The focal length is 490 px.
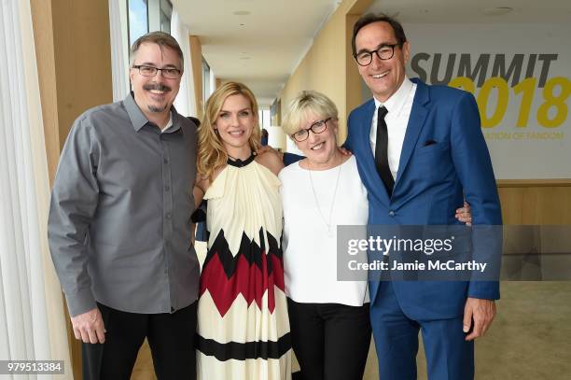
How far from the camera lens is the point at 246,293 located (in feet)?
6.79

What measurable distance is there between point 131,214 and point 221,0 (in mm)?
6298

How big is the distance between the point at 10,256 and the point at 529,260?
23.8 feet

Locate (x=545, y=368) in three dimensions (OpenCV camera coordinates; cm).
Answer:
(193, 132, 362)

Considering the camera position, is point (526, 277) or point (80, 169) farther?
point (526, 277)

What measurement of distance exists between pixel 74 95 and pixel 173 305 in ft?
5.12

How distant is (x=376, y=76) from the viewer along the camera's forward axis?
2.09 m

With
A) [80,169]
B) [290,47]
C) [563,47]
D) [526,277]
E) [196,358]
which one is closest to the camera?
[80,169]

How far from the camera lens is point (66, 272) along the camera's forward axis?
1.80 m

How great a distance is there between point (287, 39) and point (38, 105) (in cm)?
879

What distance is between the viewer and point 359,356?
217cm

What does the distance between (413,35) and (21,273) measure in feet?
22.9

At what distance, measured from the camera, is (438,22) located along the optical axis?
7.68m

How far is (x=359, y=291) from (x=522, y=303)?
394cm

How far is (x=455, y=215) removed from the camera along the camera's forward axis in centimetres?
198

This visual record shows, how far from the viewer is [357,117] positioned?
2281 mm

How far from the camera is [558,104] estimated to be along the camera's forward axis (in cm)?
778

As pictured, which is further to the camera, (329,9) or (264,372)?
(329,9)

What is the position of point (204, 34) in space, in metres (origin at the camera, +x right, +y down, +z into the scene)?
(-1.65, -3.19, 9.99)

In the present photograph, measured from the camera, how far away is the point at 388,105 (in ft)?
6.91

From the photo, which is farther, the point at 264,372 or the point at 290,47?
the point at 290,47

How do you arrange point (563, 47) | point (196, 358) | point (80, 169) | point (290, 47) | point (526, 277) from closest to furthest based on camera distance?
1. point (80, 169)
2. point (196, 358)
3. point (526, 277)
4. point (563, 47)
5. point (290, 47)

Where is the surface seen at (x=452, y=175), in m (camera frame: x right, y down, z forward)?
(0.67, -0.06, 1.97)
